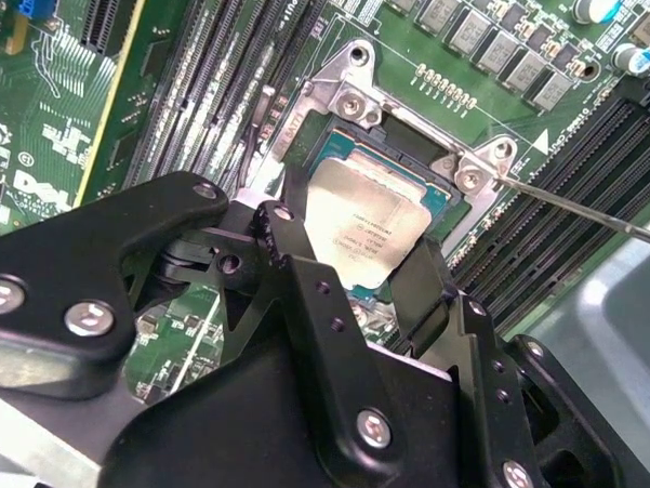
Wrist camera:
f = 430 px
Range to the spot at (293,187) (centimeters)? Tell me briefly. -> From the viewpoint of this photo, the spot at (293,187) is 13.3 centimetres away.
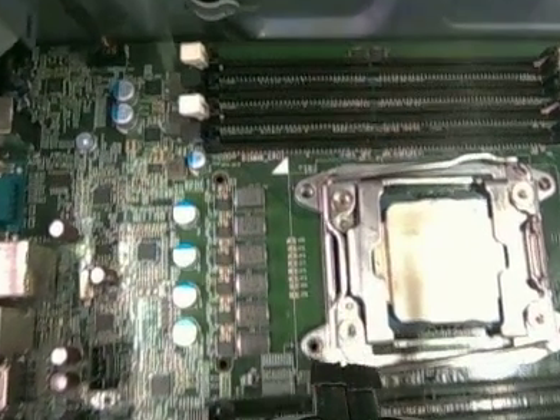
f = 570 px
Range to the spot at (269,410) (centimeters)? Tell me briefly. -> From the viewpoint of this photo, the spot at (269,410) is 20.0 centimetres away.
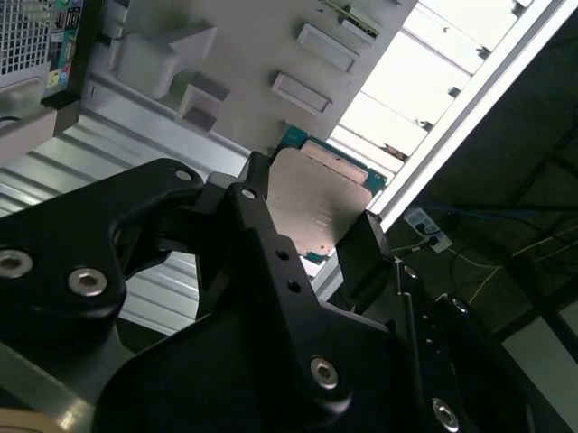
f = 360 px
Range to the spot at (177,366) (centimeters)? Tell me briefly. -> From the viewpoint of this photo, the spot at (177,366) is 6.0 centimetres away.
